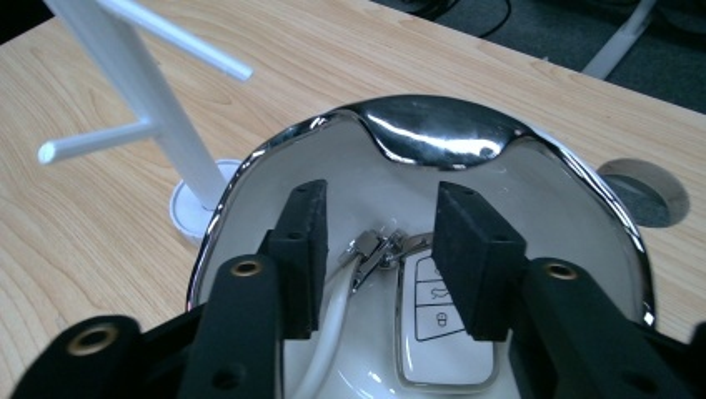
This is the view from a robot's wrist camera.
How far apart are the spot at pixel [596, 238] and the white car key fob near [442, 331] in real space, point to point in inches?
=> Just about 2.7 inches.
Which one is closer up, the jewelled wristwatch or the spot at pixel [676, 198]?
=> I can't find the jewelled wristwatch in this picture.
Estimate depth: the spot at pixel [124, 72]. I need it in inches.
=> 5.4 inches, roughly.
